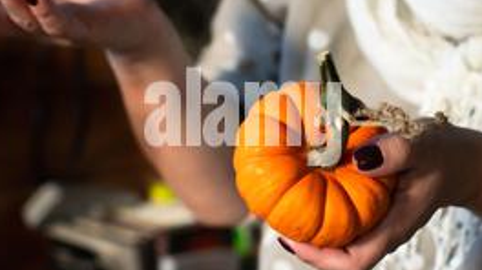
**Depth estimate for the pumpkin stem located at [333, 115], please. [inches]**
~30.6 in

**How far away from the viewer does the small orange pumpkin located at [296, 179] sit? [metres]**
~0.793 m

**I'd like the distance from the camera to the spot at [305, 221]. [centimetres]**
~78.5 cm

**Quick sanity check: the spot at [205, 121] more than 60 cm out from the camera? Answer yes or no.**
yes

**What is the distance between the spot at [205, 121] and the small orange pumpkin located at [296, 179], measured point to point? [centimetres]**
~25.1 cm

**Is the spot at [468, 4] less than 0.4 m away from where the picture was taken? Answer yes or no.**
no

